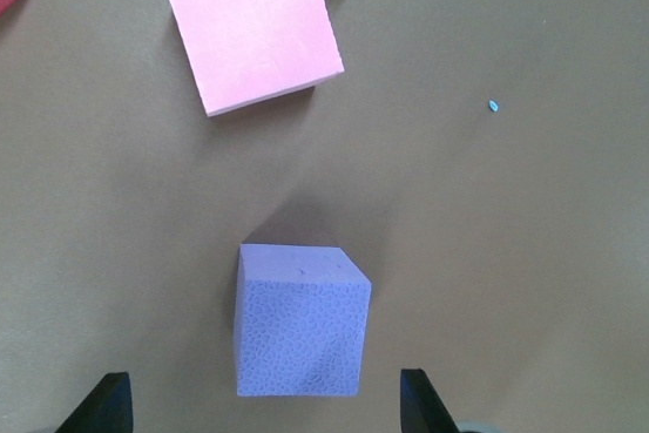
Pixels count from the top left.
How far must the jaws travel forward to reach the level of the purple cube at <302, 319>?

5.2 cm.

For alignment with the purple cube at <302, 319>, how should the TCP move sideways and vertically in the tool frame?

Right 1.4 cm, up 0.3 cm.

